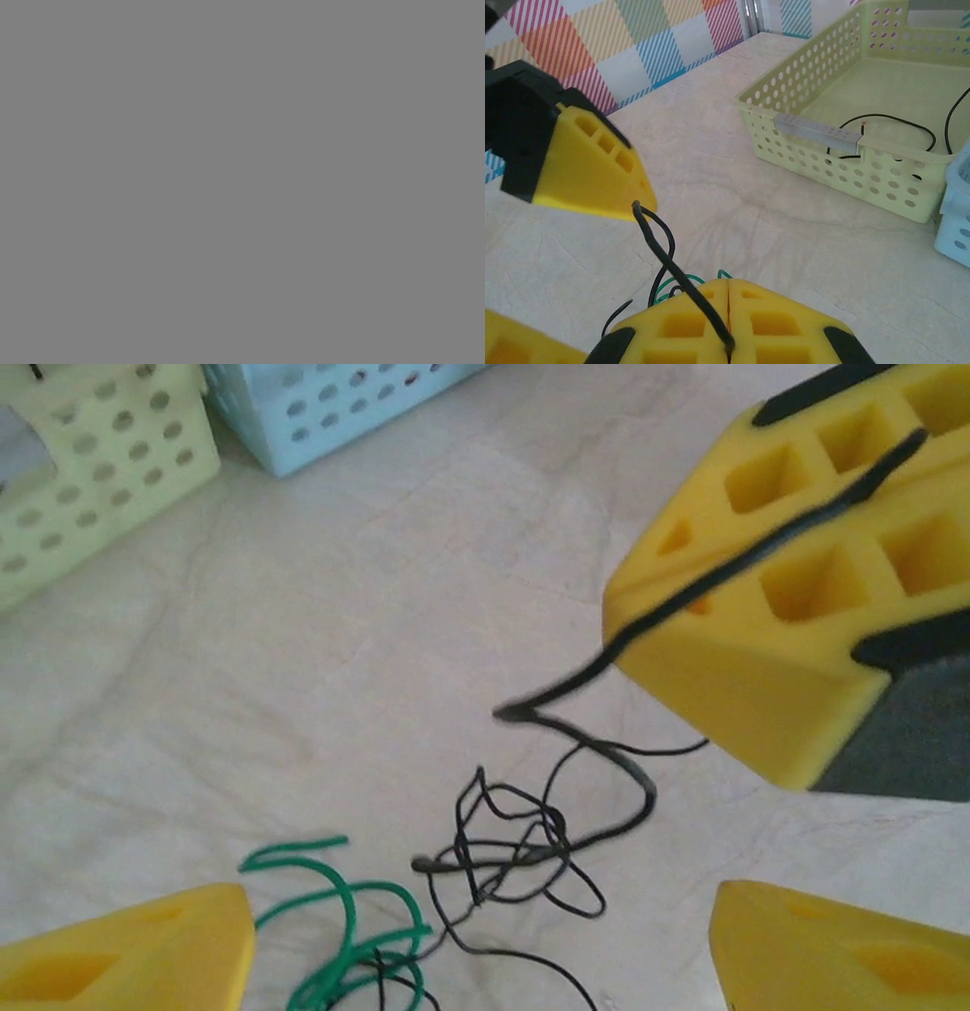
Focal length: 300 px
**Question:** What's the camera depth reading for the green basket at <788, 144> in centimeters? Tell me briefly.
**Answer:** Roughly 30.2 centimetres.

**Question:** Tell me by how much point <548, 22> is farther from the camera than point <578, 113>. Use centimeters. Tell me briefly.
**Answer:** 36.0 centimetres, approximately.

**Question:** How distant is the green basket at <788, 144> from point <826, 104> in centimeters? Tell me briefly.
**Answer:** They're about 14.1 centimetres apart.

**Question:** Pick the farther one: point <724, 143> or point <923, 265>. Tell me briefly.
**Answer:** I'd go with point <724, 143>.

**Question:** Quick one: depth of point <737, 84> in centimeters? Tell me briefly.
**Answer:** It's roughly 51.7 centimetres from the lens.

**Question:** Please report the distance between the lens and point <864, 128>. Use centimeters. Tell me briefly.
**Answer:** The camera is 34.8 centimetres from point <864, 128>.

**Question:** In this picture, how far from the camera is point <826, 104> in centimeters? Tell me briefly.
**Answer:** About 40.2 centimetres from the camera.

